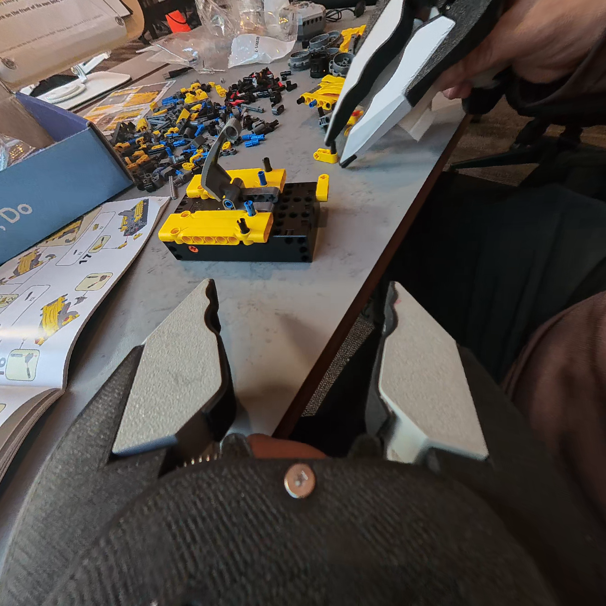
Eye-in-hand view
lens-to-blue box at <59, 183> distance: 8.7 inches
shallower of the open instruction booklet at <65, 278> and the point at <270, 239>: the point at <270, 239>
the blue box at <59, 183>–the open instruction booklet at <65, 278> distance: 3.8 inches
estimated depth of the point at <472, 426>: 2.5 inches
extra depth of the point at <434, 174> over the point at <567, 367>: 2.2 inches
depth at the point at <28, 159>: 8.0 inches
